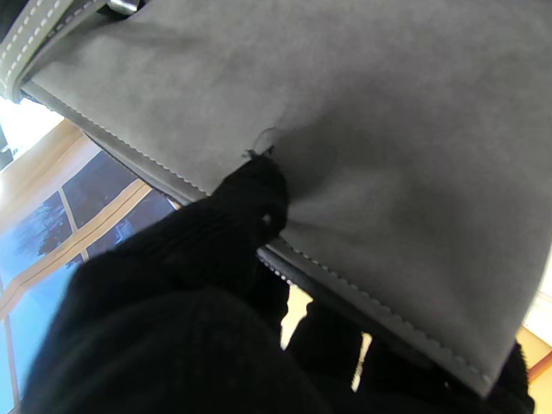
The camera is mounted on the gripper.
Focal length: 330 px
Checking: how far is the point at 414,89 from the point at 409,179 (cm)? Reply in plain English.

Estimated: 3.7cm.

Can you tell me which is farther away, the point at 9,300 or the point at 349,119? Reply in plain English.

The point at 9,300 is deeper.

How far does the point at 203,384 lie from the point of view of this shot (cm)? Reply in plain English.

The depth is 4.9cm.

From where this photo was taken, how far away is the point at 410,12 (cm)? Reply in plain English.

It's about 12.8cm away.

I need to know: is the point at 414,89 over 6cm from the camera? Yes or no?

Yes.

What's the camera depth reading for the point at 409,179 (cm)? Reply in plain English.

Depth: 10.8cm.

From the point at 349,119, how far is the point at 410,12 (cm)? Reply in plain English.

It's about 5.3cm.

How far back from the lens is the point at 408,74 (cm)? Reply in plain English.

The depth is 12.1cm.

